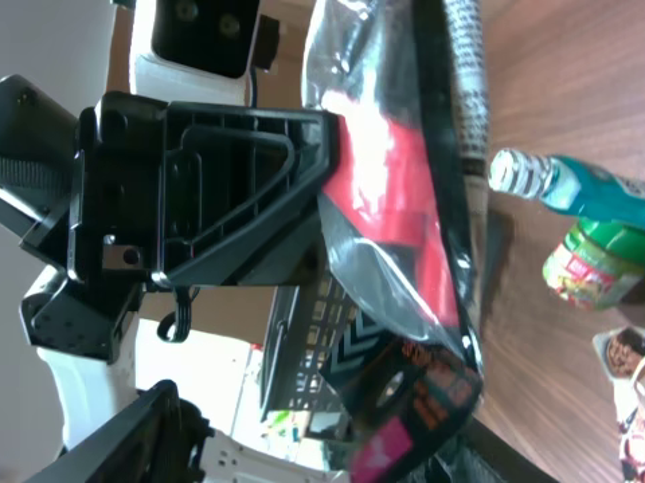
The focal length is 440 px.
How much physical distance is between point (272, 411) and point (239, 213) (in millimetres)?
531

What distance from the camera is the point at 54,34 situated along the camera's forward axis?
208.6cm

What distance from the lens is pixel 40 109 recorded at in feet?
0.655

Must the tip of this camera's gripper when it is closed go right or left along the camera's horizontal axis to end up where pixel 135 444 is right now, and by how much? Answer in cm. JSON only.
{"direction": "left", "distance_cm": 2.4}

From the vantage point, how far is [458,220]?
0.271 ft

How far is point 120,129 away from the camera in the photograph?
0.472 ft

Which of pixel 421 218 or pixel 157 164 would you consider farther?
pixel 157 164

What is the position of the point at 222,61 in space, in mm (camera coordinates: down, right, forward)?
(-75, -42, 177)

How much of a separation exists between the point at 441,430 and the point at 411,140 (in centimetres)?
5.5

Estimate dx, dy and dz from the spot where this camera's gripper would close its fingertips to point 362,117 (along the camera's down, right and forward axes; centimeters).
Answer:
(-6.3, 1.5, 0.5)

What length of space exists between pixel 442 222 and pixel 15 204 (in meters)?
0.216

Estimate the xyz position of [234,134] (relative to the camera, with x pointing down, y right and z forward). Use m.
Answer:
(-0.034, -0.028, 0.138)

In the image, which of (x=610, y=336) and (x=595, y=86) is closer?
(x=610, y=336)

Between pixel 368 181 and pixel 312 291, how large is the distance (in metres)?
0.484

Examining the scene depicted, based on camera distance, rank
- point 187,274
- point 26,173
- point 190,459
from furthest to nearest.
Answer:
point 190,459
point 26,173
point 187,274

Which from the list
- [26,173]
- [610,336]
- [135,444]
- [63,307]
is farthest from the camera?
[610,336]

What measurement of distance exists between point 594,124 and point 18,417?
273.0 cm

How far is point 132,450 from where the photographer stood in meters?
0.066

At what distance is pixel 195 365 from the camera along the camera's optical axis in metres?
2.349

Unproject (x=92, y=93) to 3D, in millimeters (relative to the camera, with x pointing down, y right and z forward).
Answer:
(-759, -1177, 2140)

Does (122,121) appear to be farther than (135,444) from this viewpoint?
Yes

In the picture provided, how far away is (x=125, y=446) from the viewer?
6.4 cm

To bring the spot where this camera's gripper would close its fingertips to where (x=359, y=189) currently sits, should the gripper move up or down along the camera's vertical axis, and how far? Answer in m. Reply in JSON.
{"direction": "up", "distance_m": 0.046}

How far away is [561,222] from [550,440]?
238 millimetres

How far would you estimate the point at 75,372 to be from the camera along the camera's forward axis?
298 millimetres

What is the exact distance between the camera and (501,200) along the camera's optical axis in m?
0.659

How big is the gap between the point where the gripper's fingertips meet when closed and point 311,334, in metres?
0.501
